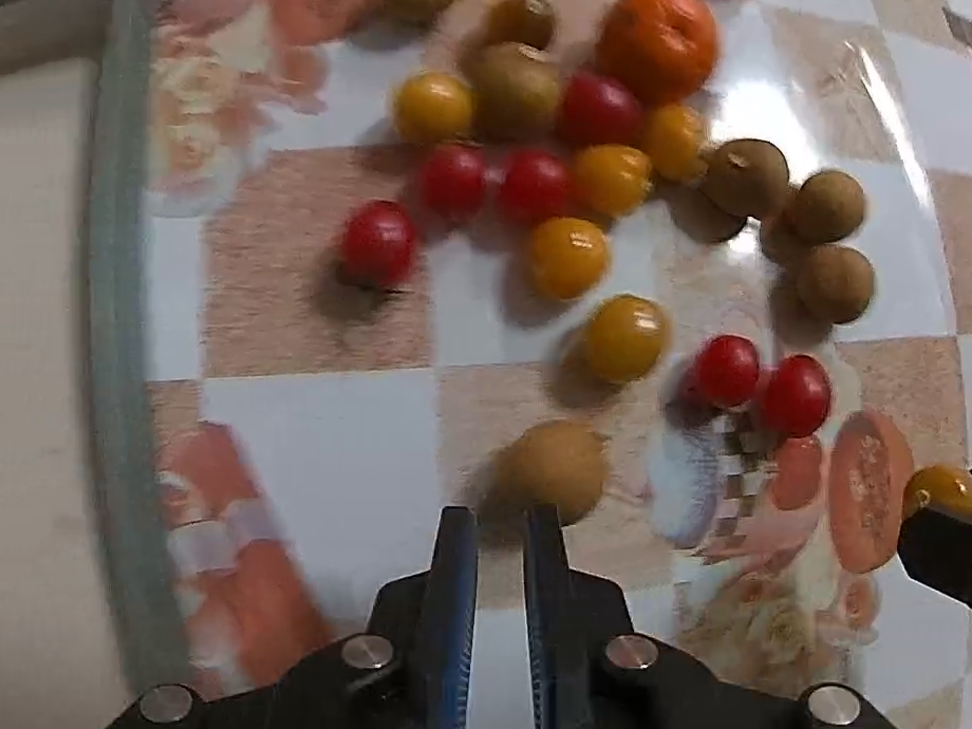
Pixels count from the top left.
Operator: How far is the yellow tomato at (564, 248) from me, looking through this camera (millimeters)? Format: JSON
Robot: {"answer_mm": 164}
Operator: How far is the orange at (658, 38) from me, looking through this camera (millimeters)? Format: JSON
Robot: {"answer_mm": 165}
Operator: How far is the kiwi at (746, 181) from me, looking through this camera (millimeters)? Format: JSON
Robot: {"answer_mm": 172}
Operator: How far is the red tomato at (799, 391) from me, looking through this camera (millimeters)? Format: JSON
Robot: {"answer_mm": 168}
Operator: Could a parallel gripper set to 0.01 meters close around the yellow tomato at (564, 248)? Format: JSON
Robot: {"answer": false}
